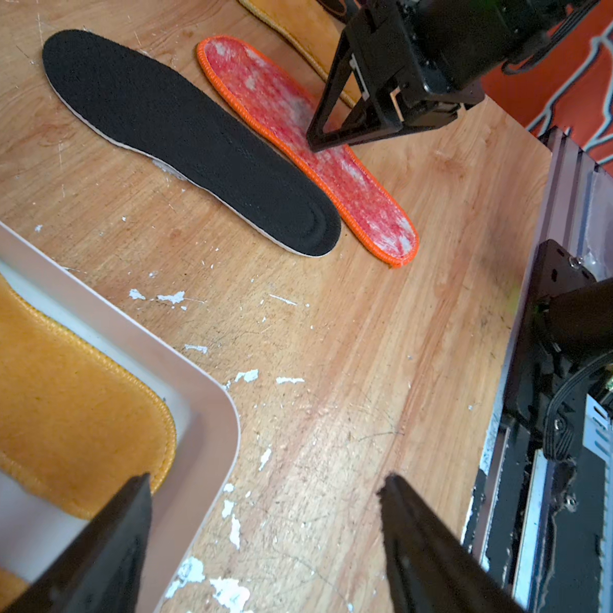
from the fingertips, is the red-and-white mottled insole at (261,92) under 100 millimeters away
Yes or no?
no
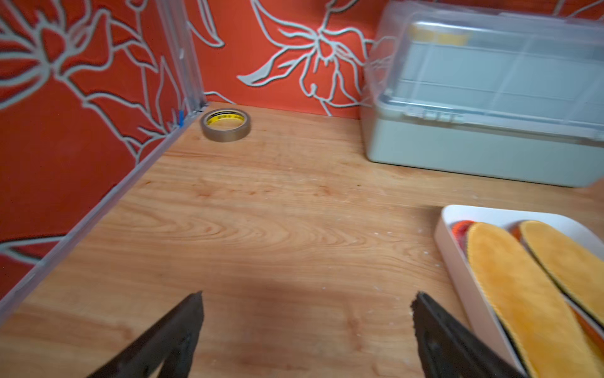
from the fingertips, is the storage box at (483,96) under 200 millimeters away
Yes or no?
no
